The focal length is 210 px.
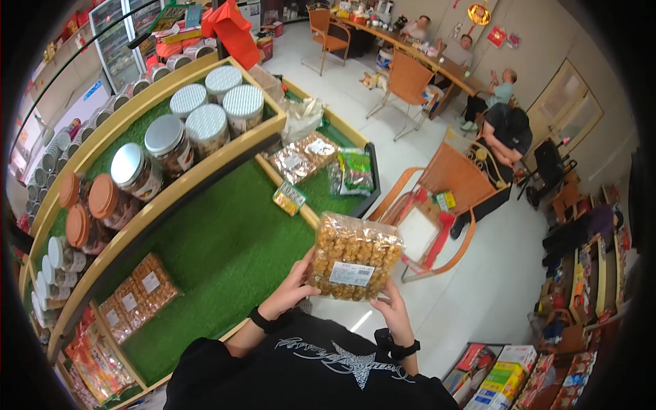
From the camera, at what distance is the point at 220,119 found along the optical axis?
38.4cm

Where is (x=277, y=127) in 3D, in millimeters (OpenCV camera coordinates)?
(-129, -195, 496)

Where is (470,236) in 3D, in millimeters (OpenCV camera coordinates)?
(795, 177, 969)

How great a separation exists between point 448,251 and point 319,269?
5.894ft

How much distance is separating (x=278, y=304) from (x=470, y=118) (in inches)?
123.00

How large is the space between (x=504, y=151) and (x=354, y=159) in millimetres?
1521

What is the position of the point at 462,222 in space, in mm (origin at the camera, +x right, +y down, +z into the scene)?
(1219, 161, 1622)

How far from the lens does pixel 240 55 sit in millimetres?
493

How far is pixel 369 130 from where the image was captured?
2077mm

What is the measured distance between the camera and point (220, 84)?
0.403m

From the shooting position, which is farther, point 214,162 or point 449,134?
point 449,134

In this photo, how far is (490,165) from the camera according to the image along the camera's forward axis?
2.713 feet

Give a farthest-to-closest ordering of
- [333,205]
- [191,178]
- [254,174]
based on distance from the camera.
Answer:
[333,205]
[254,174]
[191,178]

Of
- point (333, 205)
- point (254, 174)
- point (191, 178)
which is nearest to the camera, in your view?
point (191, 178)

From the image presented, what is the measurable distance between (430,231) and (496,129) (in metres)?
1.246

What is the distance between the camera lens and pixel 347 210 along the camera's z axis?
3.212ft

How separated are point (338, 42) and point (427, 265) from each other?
2.603 metres

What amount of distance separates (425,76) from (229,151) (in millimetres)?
1646

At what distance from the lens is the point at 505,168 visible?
1.435 metres

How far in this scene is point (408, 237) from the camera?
1.154m

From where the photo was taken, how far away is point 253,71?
1.047 meters

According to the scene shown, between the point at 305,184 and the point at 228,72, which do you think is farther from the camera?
the point at 305,184
